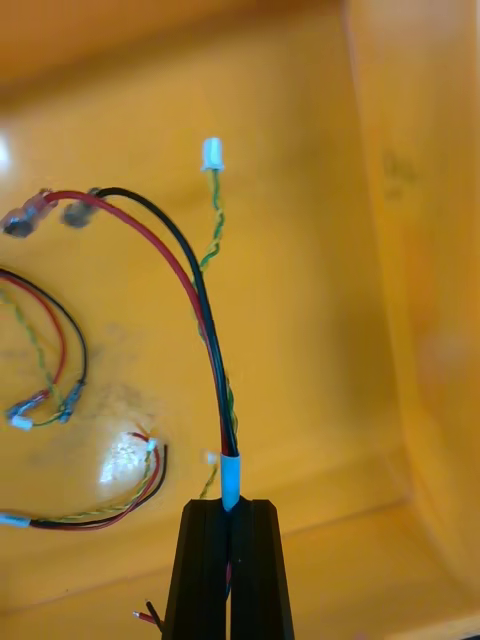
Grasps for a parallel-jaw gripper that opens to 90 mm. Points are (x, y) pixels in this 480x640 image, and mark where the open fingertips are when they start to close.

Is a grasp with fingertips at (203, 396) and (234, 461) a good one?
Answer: No

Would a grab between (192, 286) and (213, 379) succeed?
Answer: Yes

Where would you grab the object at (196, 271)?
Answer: [[185, 313], [234, 302]]

